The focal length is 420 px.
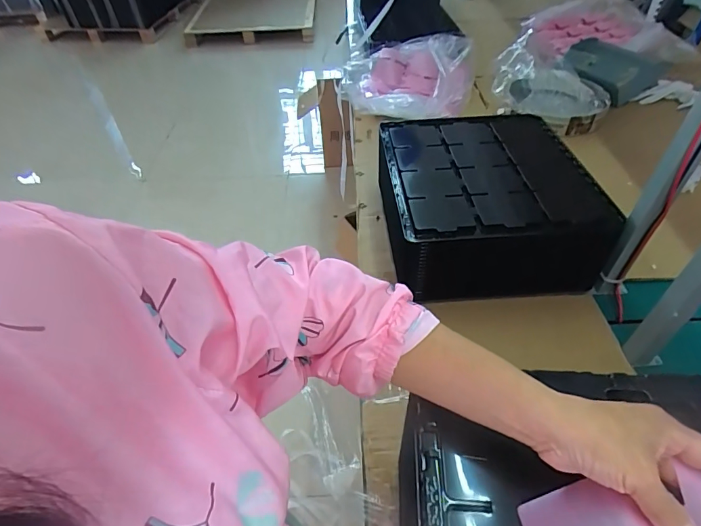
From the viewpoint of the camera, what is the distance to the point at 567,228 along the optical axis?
2.048 feet

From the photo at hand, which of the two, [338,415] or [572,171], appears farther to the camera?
[338,415]

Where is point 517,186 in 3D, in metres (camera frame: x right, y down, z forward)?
(0.285, -0.130, 0.715)

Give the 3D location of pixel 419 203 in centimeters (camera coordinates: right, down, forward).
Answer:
(11.4, -9.7, 68.7)

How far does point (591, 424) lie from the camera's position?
10.22 inches

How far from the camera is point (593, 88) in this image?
1.22m

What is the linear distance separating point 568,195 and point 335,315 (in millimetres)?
580

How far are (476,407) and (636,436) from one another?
0.314 ft

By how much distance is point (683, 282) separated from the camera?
1.740 feet

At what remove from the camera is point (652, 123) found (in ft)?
3.94

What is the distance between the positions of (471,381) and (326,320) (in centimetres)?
11.2

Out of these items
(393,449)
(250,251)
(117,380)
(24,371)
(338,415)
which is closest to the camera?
(24,371)

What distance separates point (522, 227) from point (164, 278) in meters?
0.55

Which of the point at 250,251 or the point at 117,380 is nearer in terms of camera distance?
the point at 117,380

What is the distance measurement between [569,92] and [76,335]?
1.38 metres

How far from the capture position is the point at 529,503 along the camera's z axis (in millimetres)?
294

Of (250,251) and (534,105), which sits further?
(534,105)

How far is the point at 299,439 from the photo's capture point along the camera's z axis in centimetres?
127.9

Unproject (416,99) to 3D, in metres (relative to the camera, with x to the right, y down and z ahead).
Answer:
(0.182, -0.446, 1.146)

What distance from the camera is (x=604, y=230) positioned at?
24.85 inches

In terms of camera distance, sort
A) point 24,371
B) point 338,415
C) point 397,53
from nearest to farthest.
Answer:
point 24,371 → point 338,415 → point 397,53

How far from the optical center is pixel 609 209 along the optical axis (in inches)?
25.88

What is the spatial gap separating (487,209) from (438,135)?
0.24 meters
